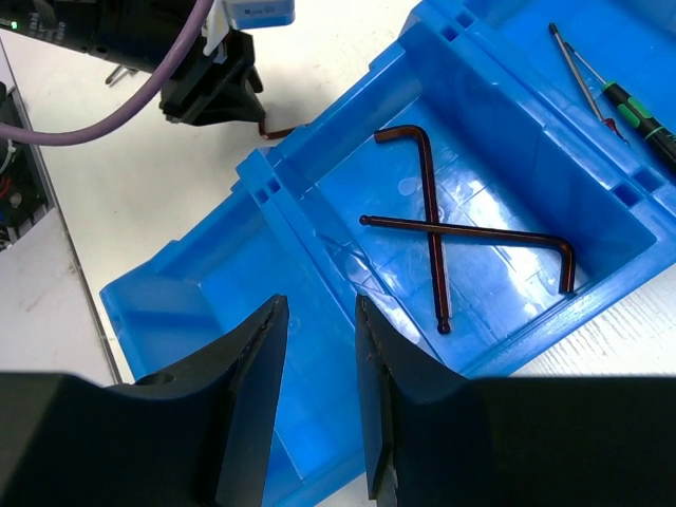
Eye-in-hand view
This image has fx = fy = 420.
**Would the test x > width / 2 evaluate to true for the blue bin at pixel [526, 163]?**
Yes.

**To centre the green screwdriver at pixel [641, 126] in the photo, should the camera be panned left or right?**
Right.

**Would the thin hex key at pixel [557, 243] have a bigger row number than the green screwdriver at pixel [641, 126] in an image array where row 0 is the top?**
Yes.

